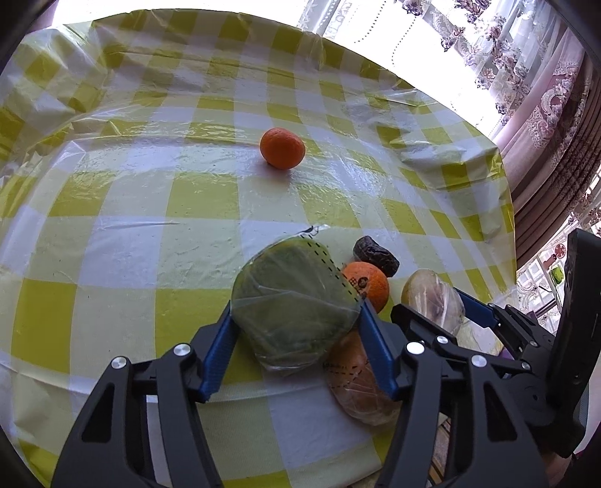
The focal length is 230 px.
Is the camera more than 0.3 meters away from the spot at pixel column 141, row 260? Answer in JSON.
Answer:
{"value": false}
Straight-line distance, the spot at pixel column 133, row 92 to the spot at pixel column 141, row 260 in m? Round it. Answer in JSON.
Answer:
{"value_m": 0.32}
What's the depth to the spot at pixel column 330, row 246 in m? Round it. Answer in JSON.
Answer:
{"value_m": 0.18}
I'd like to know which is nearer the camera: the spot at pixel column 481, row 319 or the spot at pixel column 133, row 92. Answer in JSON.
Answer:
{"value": "spot at pixel column 481, row 319"}
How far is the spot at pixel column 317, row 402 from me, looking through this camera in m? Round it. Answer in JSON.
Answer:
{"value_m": 0.11}
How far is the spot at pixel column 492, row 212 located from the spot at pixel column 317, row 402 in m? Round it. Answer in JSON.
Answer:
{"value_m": 0.46}
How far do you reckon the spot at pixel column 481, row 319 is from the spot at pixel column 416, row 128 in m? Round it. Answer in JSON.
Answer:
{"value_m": 0.44}
